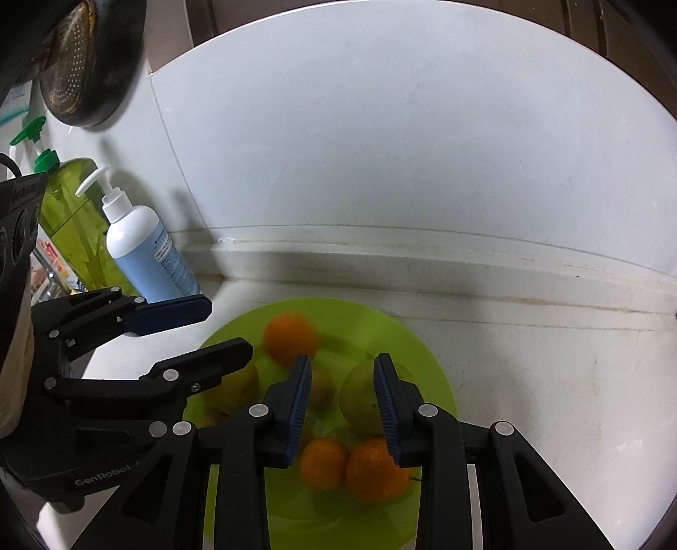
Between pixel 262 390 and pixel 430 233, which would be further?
pixel 430 233

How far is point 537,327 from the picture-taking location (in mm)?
198

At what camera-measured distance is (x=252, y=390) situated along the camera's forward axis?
169mm

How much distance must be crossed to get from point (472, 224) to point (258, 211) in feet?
0.626

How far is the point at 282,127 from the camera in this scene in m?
0.162

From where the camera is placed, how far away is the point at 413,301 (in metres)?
0.237

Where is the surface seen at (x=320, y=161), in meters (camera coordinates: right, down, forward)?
(-0.017, -0.098, 0.180)

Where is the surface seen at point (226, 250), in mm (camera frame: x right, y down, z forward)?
(-123, -44, 258)

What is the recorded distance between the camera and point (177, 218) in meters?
0.252

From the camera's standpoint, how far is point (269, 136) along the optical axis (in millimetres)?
169

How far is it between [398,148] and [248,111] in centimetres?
11.6

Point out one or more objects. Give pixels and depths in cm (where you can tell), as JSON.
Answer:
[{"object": "blurred orange", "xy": [290, 339], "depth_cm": 18.1}, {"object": "lime-green plate", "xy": [406, 339], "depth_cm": 19.0}, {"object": "dark strainer", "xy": [81, 55]}, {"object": "green bottle", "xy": [76, 212]}]

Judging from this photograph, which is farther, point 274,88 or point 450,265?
point 450,265

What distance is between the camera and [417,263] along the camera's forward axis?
0.218 metres

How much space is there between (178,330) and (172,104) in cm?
23.1

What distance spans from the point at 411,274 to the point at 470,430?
174 mm

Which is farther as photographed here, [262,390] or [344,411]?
[262,390]

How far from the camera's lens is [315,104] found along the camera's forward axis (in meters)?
0.145
